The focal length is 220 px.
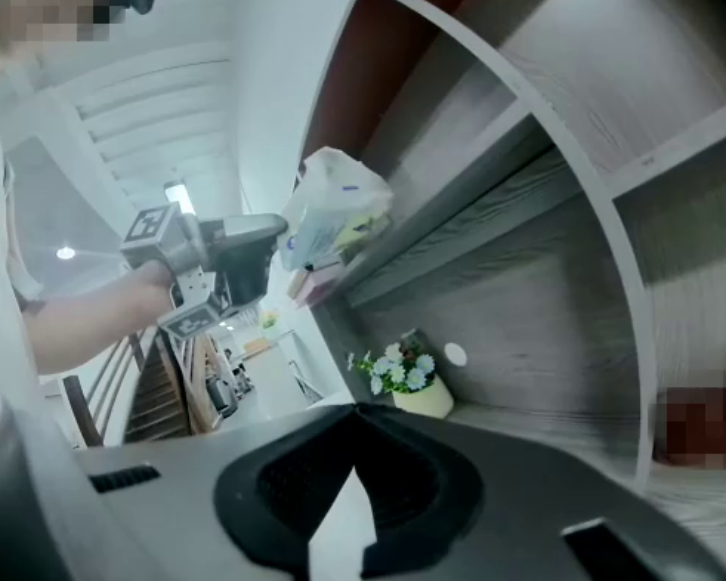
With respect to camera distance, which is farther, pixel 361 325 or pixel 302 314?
pixel 302 314

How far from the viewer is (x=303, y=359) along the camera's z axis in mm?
1973

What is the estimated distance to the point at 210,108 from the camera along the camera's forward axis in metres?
1.294

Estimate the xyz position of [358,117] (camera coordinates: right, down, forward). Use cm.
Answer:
(-0.5, -28.0, 30.9)

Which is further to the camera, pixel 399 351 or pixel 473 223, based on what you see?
pixel 399 351

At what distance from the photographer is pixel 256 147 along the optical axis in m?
0.997

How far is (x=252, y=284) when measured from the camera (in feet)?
0.870

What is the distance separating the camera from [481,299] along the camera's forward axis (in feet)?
1.038

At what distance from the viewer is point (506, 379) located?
31.9 cm

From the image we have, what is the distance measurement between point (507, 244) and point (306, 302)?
1.451ft

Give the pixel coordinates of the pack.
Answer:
[336,207]

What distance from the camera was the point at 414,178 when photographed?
335 mm

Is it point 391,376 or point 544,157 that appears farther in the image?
point 391,376

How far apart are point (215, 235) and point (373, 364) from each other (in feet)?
1.102

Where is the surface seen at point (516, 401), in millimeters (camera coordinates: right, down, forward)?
(258, 184, 310)

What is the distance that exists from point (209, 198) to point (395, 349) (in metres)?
2.801

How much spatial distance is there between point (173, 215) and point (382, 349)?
569 mm

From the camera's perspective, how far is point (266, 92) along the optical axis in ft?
2.180
